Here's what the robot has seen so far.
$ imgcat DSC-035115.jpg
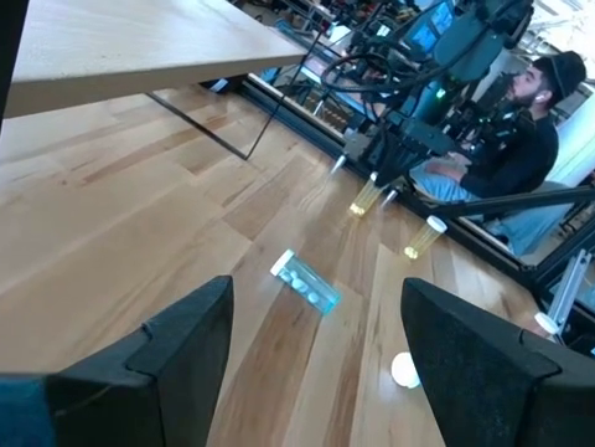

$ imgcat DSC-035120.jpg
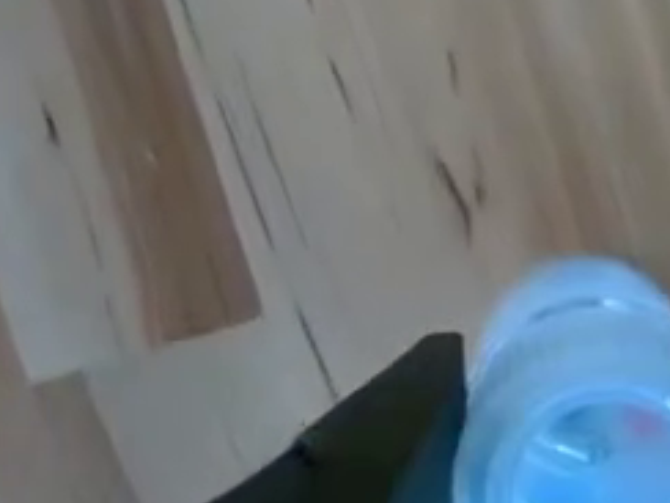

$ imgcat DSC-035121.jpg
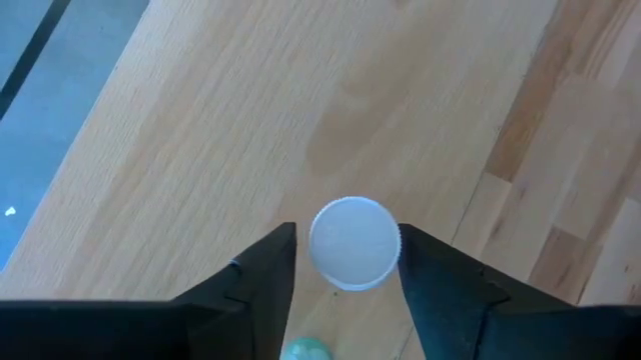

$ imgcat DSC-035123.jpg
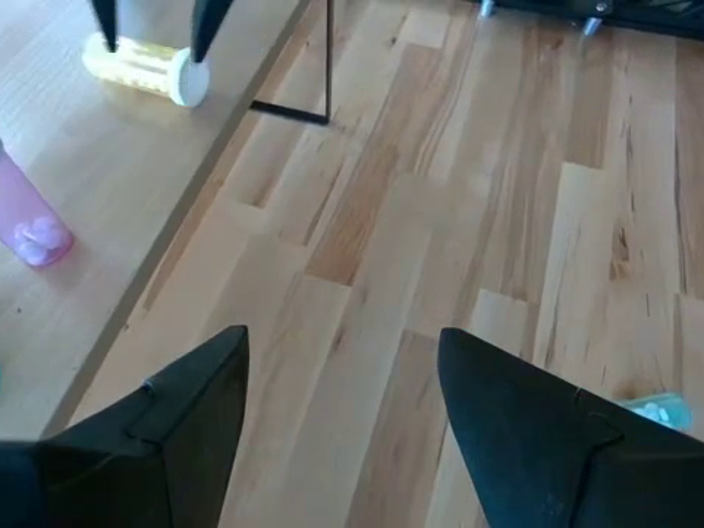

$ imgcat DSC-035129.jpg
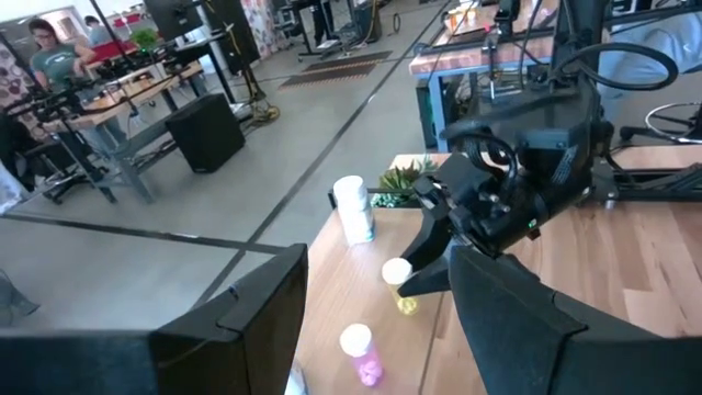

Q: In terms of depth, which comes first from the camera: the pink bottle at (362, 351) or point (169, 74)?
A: the pink bottle at (362, 351)
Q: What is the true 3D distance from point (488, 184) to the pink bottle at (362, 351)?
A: 7.2 inches
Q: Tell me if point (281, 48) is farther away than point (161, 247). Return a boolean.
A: true
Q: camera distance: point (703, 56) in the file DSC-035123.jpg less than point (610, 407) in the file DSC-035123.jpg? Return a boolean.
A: false
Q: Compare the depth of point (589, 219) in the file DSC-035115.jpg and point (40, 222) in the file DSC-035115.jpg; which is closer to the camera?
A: point (40, 222) in the file DSC-035115.jpg
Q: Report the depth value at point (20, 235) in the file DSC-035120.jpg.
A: 6.7 inches
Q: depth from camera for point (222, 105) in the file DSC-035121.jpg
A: 6.5 inches
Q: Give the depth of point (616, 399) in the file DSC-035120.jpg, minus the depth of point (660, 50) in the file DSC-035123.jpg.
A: -16.4 inches
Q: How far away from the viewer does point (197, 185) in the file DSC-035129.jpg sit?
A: 130.3 inches
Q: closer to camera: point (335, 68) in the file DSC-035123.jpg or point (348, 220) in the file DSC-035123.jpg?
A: point (348, 220) in the file DSC-035123.jpg
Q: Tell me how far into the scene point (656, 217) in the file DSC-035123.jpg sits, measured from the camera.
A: 15.6 inches
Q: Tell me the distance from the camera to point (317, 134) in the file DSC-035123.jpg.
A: 17.0 inches
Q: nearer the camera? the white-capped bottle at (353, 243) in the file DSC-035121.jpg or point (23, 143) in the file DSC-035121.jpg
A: the white-capped bottle at (353, 243) in the file DSC-035121.jpg
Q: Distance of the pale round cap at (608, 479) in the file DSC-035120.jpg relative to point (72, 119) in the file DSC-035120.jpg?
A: 4.5 inches
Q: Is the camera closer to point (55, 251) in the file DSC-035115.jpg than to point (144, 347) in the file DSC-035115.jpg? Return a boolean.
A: false
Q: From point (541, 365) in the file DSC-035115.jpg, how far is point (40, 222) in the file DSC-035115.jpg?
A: 11.6 inches
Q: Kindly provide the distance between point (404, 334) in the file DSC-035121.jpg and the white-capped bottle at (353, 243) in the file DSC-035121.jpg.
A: 3.1 inches
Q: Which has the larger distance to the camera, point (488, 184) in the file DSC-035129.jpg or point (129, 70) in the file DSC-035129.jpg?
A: point (129, 70) in the file DSC-035129.jpg
